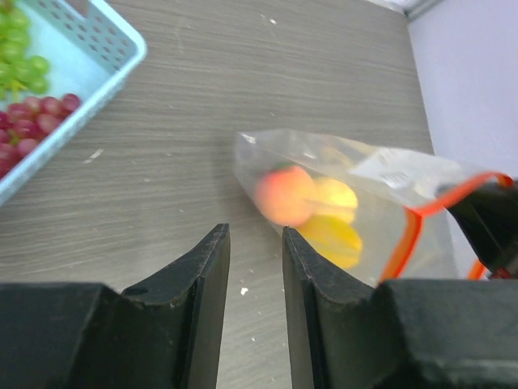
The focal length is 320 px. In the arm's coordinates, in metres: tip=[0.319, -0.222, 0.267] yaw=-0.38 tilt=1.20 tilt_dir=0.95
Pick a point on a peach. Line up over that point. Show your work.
Peach: at (286, 190)
Spot straight below the gripper: (140, 257)
Gap right in the image ~ 0.132 m
Gap up in the image ~ 0.074 m
Image right, in the arm's axes = (cos(yaw), sin(yaw)) = (cos(-0.38), sin(-0.38)) = (0.929, -0.371)
Image up, in the arm's axes = (-sin(yaw), cos(yaw)) = (0.371, 0.929)
Move = gap right * image right + gap up * image up = 0.132 * (0.929, -0.371) + 0.074 * (0.371, 0.929) = (0.150, 0.020) m
New position = tip + move = (0.319, -0.222) + (0.150, 0.020) = (0.469, -0.202) m
Distance to move = sqrt(0.150**2 + 0.020**2) = 0.151 m
Lined up before the move (within 0.02 m)? 0.151 >= 0.02, so no
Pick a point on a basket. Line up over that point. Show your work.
Basket: at (94, 49)
Spot straight below the gripper: (140, 257)
Gap right in the image ~ -0.077 m
Gap up in the image ~ 0.217 m
Image right, in the arm's axes = (cos(yaw), sin(yaw)) = (cos(-0.38), sin(-0.38)) = (0.929, -0.371)
Image up, in the arm's axes = (-sin(yaw), cos(yaw)) = (0.371, 0.929)
Move = gap right * image right + gap up * image up = -0.077 * (0.929, -0.371) + 0.217 * (0.371, 0.929) = (0.009, 0.230) m
New position = tip + move = (0.319, -0.222) + (0.009, 0.230) = (0.328, 0.008) m
Distance to move = sqrt(0.009**2 + 0.230**2) = 0.230 m
Lined up before the move (within 0.02 m)? 0.230 >= 0.02, so no
